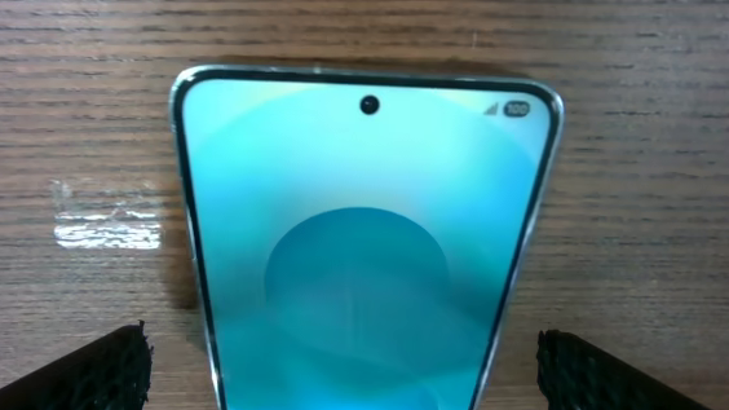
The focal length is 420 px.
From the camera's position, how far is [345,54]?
80 mm

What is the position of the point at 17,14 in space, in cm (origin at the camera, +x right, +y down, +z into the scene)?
(-6.3, -3.4, 7.3)

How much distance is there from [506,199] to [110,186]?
8.6 centimetres

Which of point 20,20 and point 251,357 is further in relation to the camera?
point 251,357

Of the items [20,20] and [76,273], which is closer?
[20,20]

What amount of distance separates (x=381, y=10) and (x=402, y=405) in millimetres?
101

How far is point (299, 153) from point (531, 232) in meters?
0.059

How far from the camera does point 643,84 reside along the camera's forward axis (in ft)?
0.285

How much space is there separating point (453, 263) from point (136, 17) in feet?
0.266

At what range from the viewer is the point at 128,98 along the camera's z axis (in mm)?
81

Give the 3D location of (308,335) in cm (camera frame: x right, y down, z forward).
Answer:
(-1.4, 3.2, 10.4)

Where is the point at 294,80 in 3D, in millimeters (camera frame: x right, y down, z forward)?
(-13, -22, 75)

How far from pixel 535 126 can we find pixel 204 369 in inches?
4.19

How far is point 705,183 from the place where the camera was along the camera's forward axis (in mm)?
99

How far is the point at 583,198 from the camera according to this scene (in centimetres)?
9.9

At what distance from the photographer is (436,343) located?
108 mm

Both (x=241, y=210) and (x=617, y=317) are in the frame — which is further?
(x=617, y=317)

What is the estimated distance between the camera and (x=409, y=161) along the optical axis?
0.273 feet

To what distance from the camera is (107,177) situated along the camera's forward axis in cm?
8.8

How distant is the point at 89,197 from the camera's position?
0.296 feet

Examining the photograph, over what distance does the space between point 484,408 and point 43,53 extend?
0.147 meters
